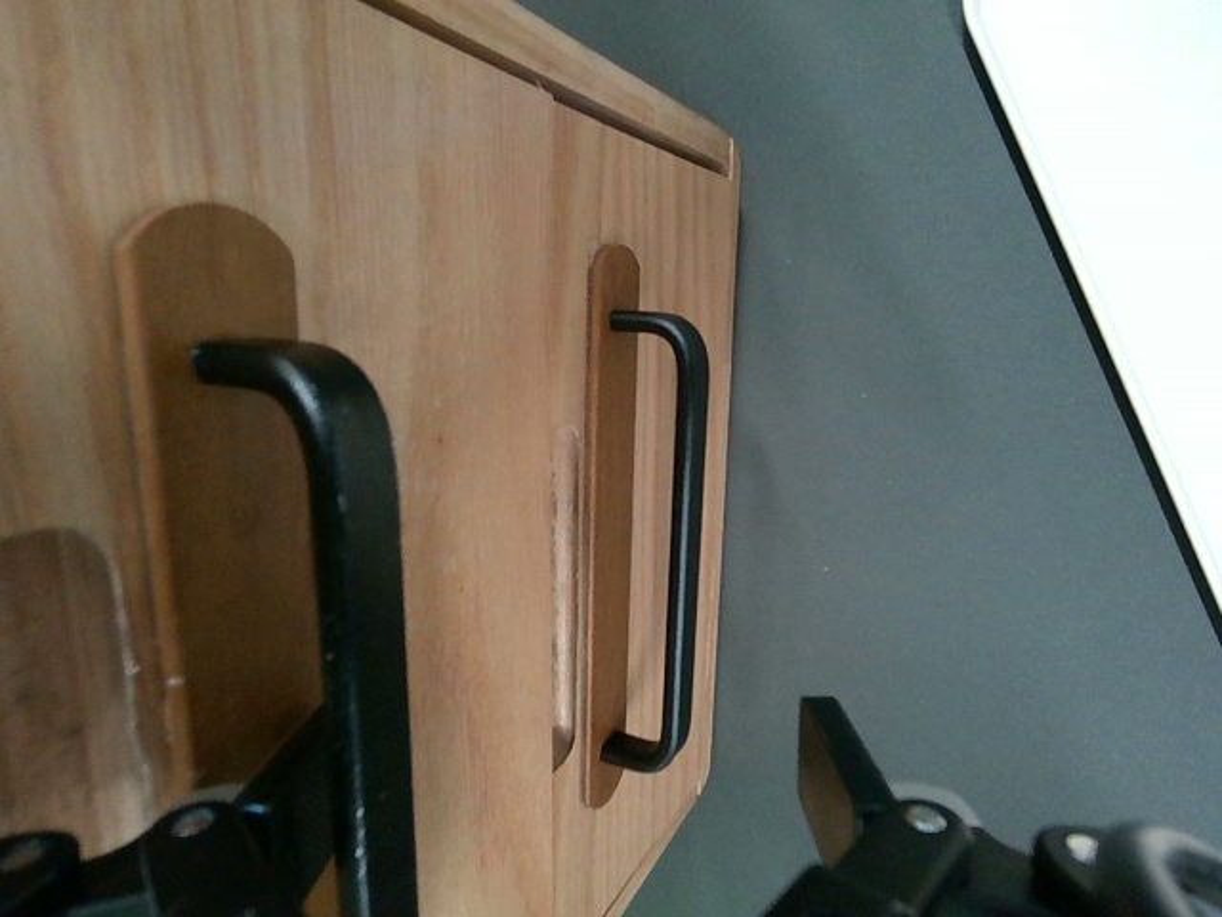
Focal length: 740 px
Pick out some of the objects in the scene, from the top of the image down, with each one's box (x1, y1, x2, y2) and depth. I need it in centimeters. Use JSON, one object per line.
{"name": "wooden cabinet", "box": [0, 0, 737, 917], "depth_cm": 16.4}
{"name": "white board", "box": [964, 0, 1222, 600], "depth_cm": 27.8}

